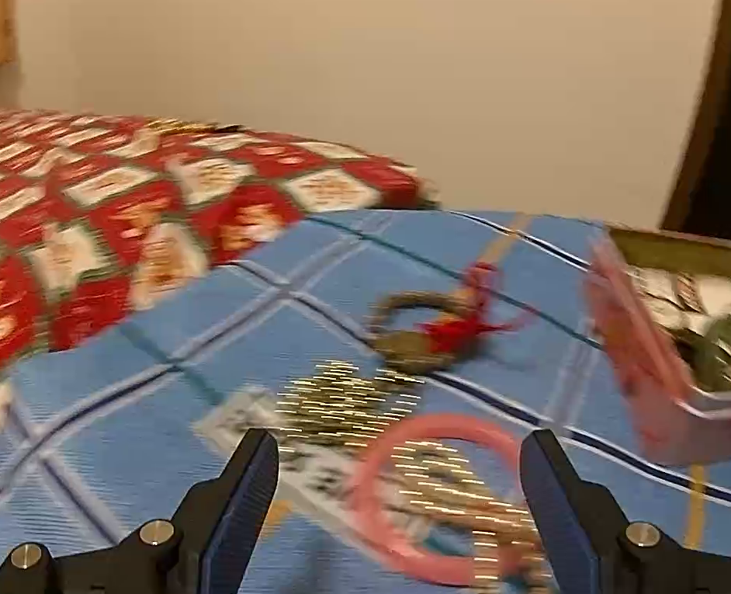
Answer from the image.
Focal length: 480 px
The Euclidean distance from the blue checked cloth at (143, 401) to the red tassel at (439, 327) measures 142 mm.
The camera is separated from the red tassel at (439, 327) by 234 mm.
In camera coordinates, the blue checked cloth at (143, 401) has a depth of 178 mm.
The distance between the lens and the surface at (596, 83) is 1053 mm.
